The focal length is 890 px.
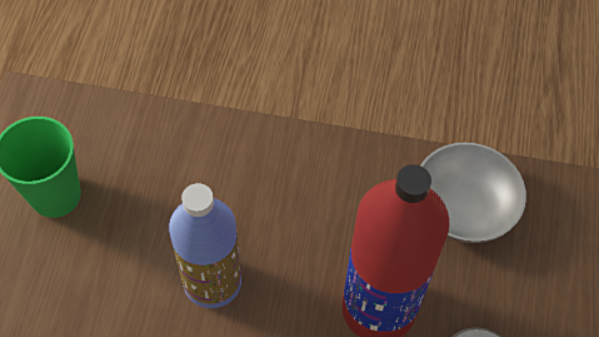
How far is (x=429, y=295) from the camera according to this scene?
41.43 inches

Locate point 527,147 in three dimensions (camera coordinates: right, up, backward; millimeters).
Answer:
(481, 45, -1884)

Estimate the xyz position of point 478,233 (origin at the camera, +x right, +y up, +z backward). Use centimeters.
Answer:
(21.8, -7.9, -108.3)

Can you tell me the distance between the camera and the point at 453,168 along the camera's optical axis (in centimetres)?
112.4

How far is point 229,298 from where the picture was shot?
1.034 metres

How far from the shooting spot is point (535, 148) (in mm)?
1883

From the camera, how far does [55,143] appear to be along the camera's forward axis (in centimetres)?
106.6

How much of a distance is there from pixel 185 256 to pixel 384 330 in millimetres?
238

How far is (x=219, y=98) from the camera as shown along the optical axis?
193.0 cm

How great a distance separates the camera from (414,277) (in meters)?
0.857

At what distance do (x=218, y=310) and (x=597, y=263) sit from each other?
18.12 inches

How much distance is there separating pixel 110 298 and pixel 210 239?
21.0 centimetres

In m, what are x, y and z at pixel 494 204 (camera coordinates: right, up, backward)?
(0.243, -0.045, -1.108)

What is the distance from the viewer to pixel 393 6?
2.062 m

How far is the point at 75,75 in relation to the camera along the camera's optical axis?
6.403 feet
